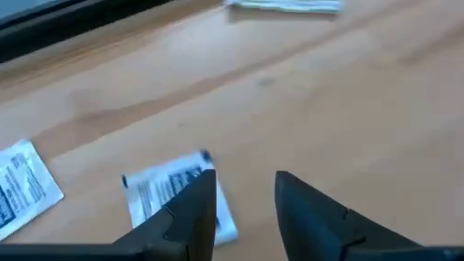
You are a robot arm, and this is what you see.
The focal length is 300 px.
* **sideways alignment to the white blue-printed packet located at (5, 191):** 138 millimeters to the left
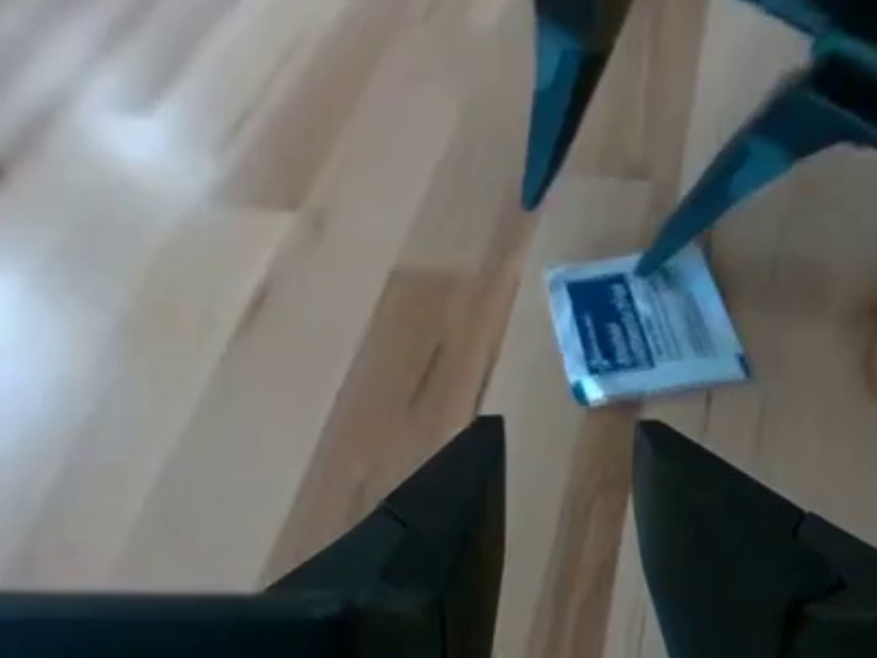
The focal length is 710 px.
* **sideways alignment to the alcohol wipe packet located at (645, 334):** 28 millimeters to the right
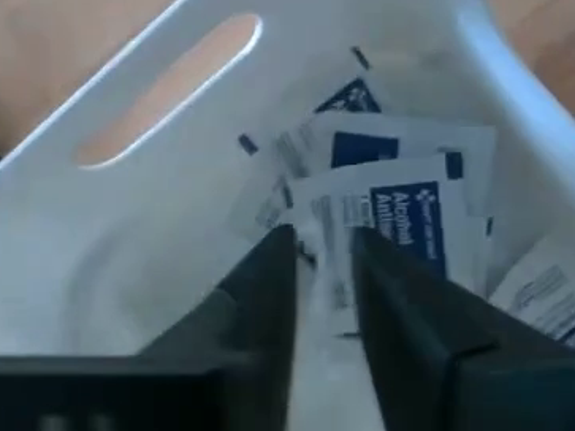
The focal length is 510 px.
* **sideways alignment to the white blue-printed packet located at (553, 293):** 64 millimeters to the right
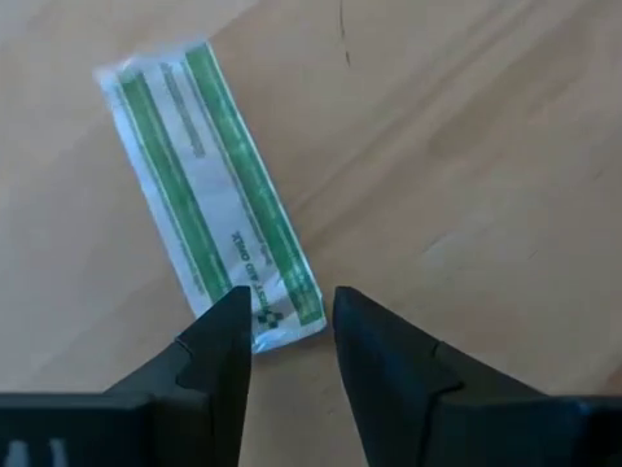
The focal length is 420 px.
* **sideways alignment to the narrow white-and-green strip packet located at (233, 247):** 18 millimeters to the left
